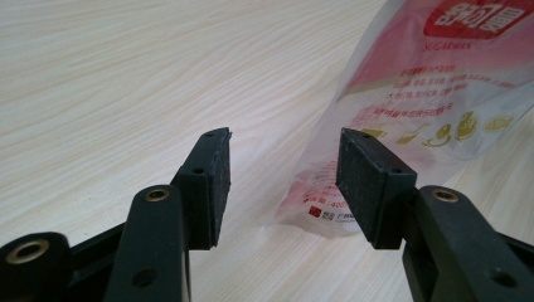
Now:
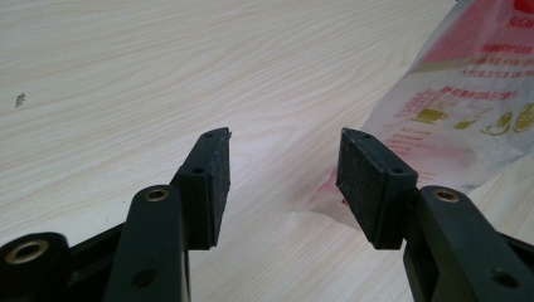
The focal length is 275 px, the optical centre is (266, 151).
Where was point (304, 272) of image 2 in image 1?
[275, 287]
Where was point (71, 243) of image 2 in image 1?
hidden
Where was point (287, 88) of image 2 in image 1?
[253, 98]
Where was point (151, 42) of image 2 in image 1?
[111, 60]
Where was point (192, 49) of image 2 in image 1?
[154, 65]
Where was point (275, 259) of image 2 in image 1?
[245, 277]
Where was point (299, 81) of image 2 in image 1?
[265, 89]
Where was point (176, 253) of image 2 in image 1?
on the gripper
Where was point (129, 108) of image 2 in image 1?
[89, 133]
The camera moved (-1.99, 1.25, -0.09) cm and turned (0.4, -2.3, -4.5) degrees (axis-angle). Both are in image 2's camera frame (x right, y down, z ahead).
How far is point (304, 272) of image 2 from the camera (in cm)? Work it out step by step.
In image 1: (275, 287)
Lens distortion: small
Without the rotation = (275, 287) rotated by (-0.4, 2.3, 4.5) degrees = (275, 290)
Disparity in x = 275 - 304 = -29 px
Pixels from centre = 275 - 266 = 9 px
Depth = (focal length × move right - pixels from centre × move ahead) / disparity = (275 × (-1.99) - 9 × (-0.09)) / (-29) = (-547.25 - (-0.81)) / (-29) = -546.44 / (-29) = 18.8 cm
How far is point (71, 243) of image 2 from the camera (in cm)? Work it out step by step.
In image 1: hidden, so can't triangulate
Depth by eye ≈ 17.4 cm
